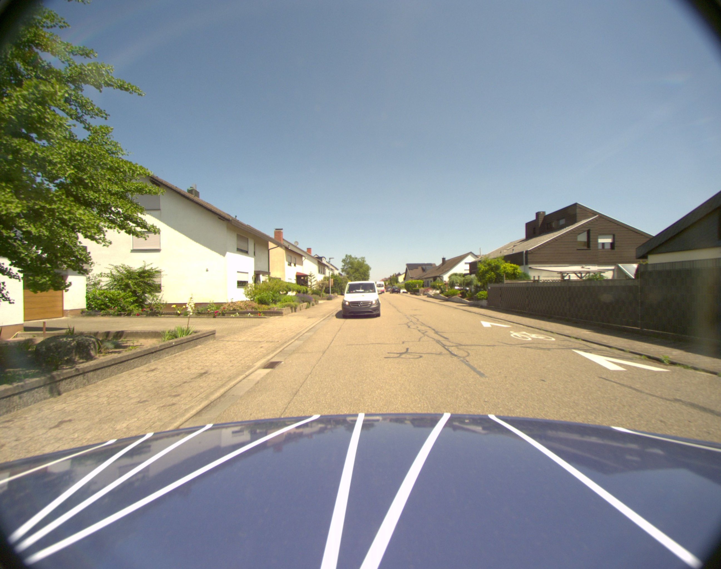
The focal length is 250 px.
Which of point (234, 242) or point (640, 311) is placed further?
point (234, 242)

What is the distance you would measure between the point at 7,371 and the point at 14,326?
12.1 feet

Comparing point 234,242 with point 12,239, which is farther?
point 234,242

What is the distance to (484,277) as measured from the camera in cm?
1713

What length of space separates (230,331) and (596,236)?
84.0ft

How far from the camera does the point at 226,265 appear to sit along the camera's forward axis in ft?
55.6

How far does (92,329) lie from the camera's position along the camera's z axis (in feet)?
33.6

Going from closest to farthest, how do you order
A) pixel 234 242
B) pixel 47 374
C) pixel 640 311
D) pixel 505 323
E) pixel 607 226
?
pixel 47 374, pixel 640 311, pixel 505 323, pixel 234 242, pixel 607 226

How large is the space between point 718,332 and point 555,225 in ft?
70.2

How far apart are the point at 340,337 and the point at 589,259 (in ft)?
71.0

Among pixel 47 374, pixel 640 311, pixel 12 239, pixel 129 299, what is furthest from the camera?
pixel 129 299

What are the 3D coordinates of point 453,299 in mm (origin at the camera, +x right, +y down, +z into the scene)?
(8235, 1063, 22782)

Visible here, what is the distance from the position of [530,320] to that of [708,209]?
356 inches

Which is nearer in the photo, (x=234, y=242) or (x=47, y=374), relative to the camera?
(x=47, y=374)

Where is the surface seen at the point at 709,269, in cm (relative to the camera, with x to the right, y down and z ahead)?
(774, -40, 565)

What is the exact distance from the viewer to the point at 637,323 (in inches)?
284

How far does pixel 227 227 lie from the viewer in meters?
17.1

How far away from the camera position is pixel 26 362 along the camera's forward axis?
5656 millimetres

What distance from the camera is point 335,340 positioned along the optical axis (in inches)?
314

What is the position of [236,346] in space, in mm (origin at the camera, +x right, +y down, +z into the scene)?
(-3536, 1676, 7146)

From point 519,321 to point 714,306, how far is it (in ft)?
15.6

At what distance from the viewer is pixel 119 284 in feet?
46.5

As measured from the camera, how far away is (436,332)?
816 centimetres
